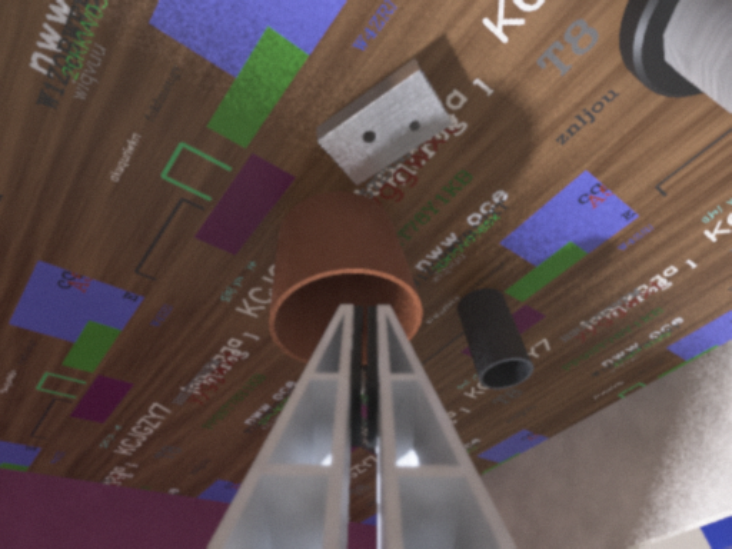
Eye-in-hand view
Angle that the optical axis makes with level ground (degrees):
44
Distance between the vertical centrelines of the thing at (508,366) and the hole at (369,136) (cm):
21.0
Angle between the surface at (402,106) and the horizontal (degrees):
0
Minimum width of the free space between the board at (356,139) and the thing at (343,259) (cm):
1.5
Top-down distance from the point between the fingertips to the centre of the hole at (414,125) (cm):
8.9
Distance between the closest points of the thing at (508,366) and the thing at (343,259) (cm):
8.5
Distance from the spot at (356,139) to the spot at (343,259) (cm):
7.3
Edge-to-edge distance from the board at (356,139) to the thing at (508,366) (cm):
16.4
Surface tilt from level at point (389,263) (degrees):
87
